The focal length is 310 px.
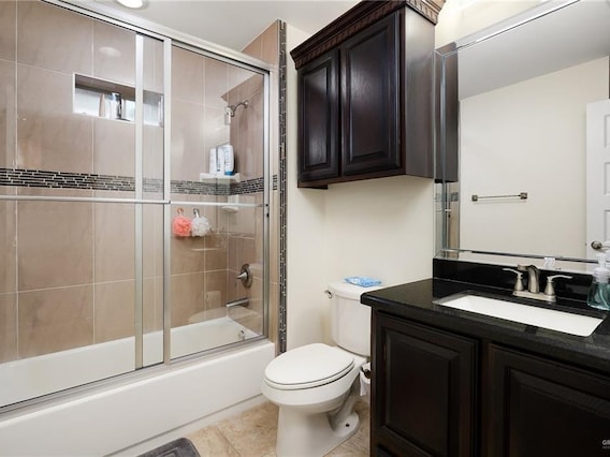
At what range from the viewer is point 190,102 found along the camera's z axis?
2258mm

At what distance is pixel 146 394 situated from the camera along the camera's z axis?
62.6 inches

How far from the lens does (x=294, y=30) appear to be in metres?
2.09

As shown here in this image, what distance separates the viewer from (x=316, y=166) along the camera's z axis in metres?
1.91

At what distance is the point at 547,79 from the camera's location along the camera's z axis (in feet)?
3.93

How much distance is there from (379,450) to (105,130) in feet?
7.79

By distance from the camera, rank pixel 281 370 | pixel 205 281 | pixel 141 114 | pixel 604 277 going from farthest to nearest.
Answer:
1. pixel 205 281
2. pixel 141 114
3. pixel 281 370
4. pixel 604 277

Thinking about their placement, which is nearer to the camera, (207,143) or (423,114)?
(423,114)

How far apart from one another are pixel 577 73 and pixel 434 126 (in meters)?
0.56

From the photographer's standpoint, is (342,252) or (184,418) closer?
(184,418)

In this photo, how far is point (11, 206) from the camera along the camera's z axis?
184cm

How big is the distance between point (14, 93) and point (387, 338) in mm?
2372

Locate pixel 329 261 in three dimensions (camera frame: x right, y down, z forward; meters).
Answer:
(0.18, 0.24, 2.25)

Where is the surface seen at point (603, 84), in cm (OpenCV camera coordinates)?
(107, -52, 106)

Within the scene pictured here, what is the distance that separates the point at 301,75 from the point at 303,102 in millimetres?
174

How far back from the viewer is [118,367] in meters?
1.74

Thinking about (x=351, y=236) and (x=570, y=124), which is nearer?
(x=570, y=124)

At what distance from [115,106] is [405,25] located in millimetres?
1881

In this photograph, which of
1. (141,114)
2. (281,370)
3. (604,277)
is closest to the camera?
(604,277)

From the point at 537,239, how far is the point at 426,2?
1.21 meters

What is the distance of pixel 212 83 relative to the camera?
2.25m

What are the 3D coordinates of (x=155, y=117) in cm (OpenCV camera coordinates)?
(-87, -65, 187)

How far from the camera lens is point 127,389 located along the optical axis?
1.54 meters
